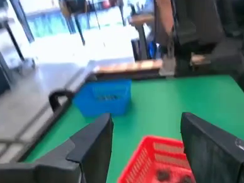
Prompt: Figure out whether the red tray at pixel (160, 170) lies left or right of the hand. Answer in a sentence.
Response: Relative to my fingers, the red tray at pixel (160, 170) is on my right.

Prompt: How far should the end effector advance along its axis to be level with the red tray at pixel (160, 170), in centimetres? Answer in a sentence.
Response: In the gripper's forward direction, the gap from the tips to the red tray at pixel (160, 170) measures 20.1 centimeters.

